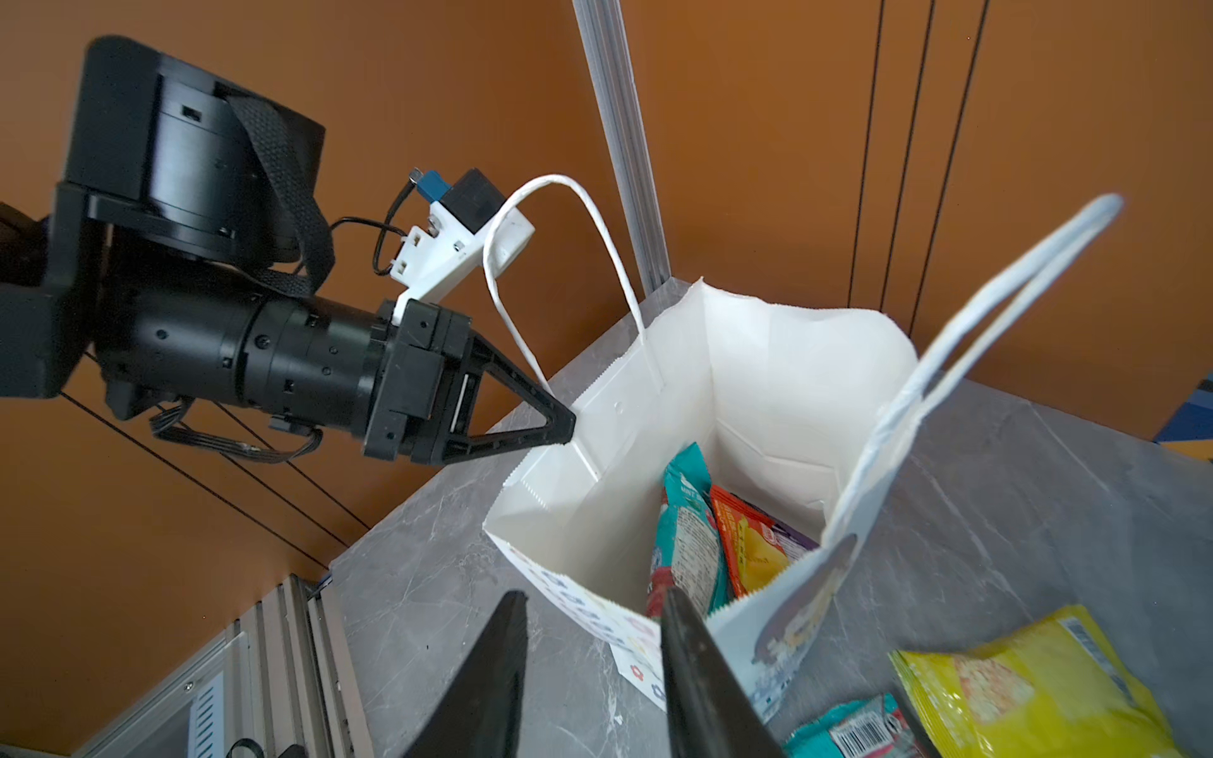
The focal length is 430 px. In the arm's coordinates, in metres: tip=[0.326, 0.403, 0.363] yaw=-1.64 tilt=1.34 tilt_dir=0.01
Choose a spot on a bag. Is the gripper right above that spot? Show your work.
Bag: at (787, 367)
Going straight down, the gripper lands: below the picture
Offset right in the picture ≈ 0.106 m
Offset up in the picture ≈ 0.188 m
Picture right, in the arm's axes = (cos(yaw), sin(yaw)) = (cos(-1.64), sin(-1.64)) = (-0.069, -0.998)
Picture up, in the arm's axes = (-sin(yaw), cos(yaw)) = (0.998, -0.069)
Move = offset right * picture right + offset up * picture up = 0.106 * (-0.069, -0.998) + 0.188 * (0.998, -0.069) = (0.180, -0.119) m
Goal = tip + move = (0.326, 0.403) + (0.180, -0.119) = (0.506, 0.284) m
Distance to move = sqrt(0.180^2 + (-0.119)^2) = 0.216 m
Lined up (within 0.02 m)? 0.216 >= 0.02, so no
